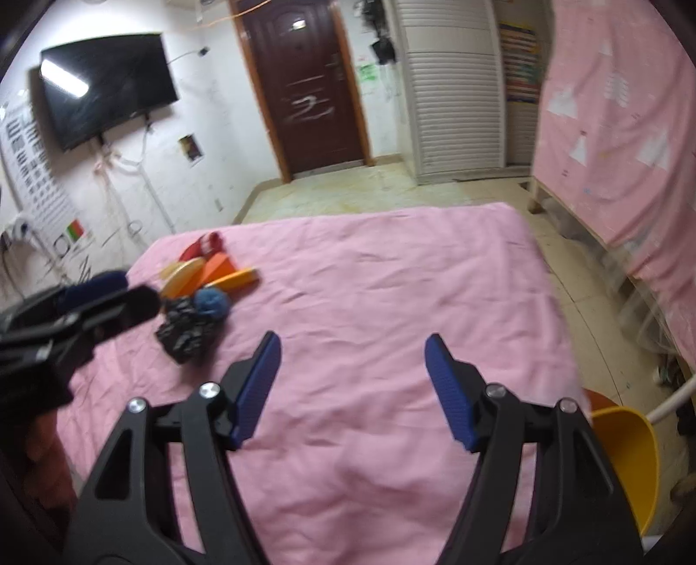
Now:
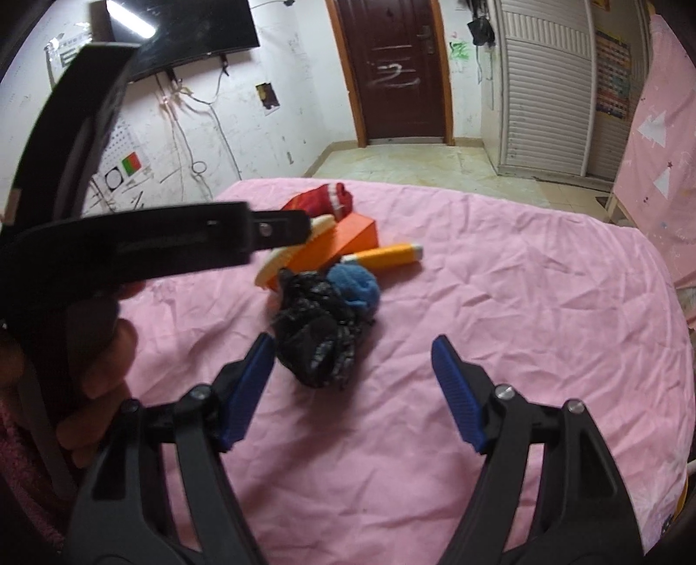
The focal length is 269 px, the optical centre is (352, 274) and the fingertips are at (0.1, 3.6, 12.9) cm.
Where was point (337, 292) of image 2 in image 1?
[198, 306]
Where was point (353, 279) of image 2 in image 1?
[204, 297]
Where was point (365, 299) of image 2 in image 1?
[214, 308]
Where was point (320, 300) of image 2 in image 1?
[183, 311]
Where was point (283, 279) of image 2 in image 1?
[163, 303]
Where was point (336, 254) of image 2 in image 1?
[201, 283]
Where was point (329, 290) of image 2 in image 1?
[190, 305]
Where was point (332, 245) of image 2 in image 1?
[200, 278]
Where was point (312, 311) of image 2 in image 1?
[176, 318]
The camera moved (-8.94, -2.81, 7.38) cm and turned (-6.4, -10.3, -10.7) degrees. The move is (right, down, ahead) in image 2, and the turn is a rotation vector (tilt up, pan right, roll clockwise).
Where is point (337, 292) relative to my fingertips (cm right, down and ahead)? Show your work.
Same point in image 1: (198, 306)
Lens distortion: too large to triangulate
Depth by eye ~ 14.9 cm
Right of the camera = (x - centre x) * depth / focal length = (337 - 352) * 14.9 / 269 = -0.8 cm
Down from the camera = (y - centre y) * depth / focal length = (292 - 274) * 14.9 / 269 = 1.0 cm
From the fingertips = (right, down, depth) - fingertips = (-0.8, 1.0, 14.9) - (0.1, 3.6, 12.9) = (-0.9, -2.6, 2.0) cm
Would the fingertips close on that exact spot? no
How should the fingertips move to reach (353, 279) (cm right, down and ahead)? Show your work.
Same point in image 1: (204, 297)
Lens distortion: too large to triangulate
Depth by eye ~ 15.7 cm
Right of the camera = (x - centre x) * depth / focal length = (353 - 352) * 15.7 / 269 = 0.1 cm
Down from the camera = (y - centre y) * depth / focal length = (279 - 274) * 15.7 / 269 = 0.3 cm
From the fingertips = (right, down, depth) - fingertips = (0.1, 0.3, 15.7) - (0.1, 3.6, 12.9) = (0.0, -3.3, 2.8) cm
Would the fingertips close on that exact spot? no
